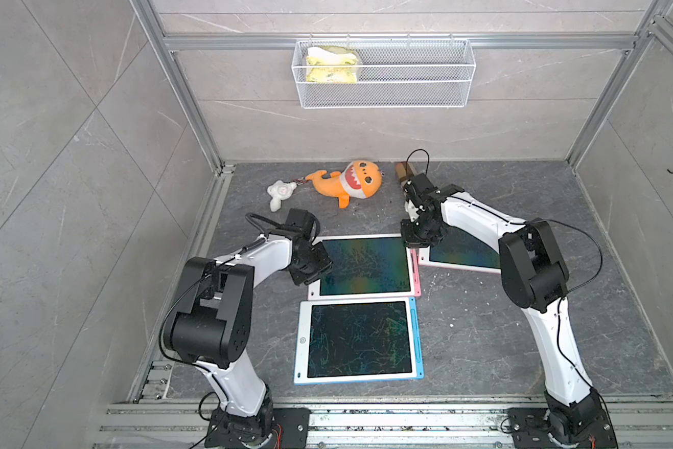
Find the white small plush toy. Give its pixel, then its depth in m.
(279, 192), 1.100 m
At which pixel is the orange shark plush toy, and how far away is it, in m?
(358, 179), 1.069 m
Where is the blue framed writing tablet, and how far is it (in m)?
(342, 340), 0.860 m
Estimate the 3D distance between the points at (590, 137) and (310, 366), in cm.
104.2
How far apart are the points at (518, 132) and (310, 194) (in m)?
0.684
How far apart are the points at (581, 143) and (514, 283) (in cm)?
78.7
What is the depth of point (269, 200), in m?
1.108
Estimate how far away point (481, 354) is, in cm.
84.8
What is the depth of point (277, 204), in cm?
110.0
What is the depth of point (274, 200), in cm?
110.8
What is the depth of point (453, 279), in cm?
96.3
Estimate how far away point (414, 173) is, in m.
1.152
